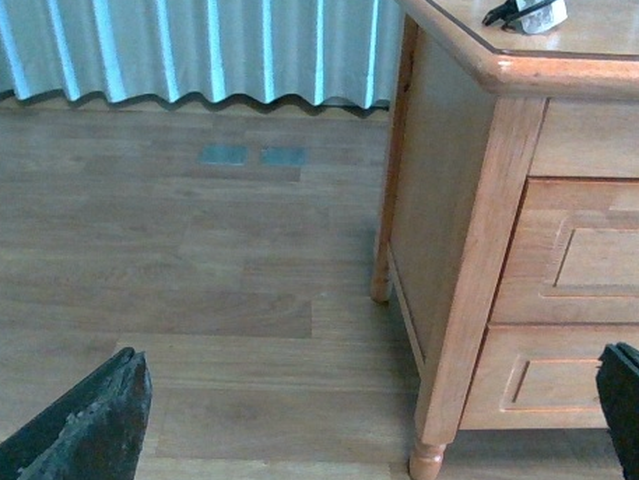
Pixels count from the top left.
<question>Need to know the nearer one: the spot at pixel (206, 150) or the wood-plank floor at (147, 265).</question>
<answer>wood-plank floor at (147, 265)</answer>
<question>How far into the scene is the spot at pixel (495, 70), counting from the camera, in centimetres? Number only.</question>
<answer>38.2</answer>
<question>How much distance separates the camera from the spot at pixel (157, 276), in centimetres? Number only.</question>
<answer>103.3</answer>
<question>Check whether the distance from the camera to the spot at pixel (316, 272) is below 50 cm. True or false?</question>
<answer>False</answer>
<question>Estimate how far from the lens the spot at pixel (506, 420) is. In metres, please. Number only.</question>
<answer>0.601</answer>
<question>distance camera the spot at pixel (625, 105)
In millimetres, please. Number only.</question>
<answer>410</answer>
